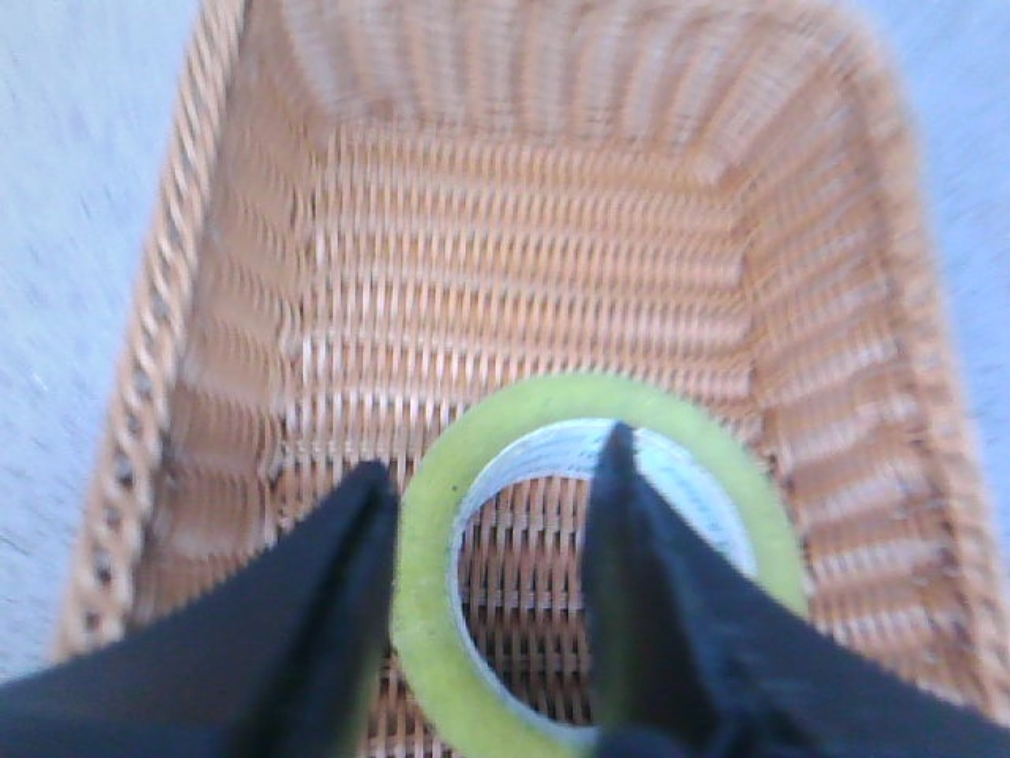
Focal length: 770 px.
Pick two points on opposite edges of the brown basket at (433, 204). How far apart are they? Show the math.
Physical size: about 24.3 cm
Edges: (136, 307), (950, 363)
Apparent size = sqrt((950 - 136)^2 + (363 - 307)^2) = 816 px
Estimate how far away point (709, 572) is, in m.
0.09
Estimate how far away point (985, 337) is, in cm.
33.6
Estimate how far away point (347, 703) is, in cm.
8.7
